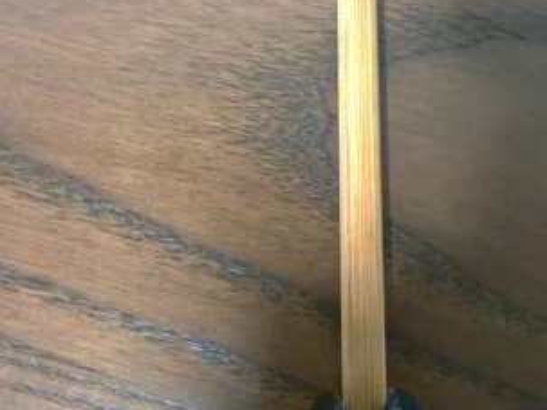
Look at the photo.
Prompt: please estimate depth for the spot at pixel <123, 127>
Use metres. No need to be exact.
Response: Somewhere near 0.12 metres.

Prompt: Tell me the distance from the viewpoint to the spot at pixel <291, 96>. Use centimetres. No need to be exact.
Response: 11 centimetres from the camera.

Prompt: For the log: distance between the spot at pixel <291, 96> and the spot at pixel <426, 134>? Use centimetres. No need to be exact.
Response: approx 3 centimetres

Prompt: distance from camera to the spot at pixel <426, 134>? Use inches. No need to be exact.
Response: I'd say 4 inches.

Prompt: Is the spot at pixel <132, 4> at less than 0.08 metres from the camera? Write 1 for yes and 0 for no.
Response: 0

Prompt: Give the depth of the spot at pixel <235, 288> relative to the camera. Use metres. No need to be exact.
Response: It's roughly 0.11 metres from the lens.

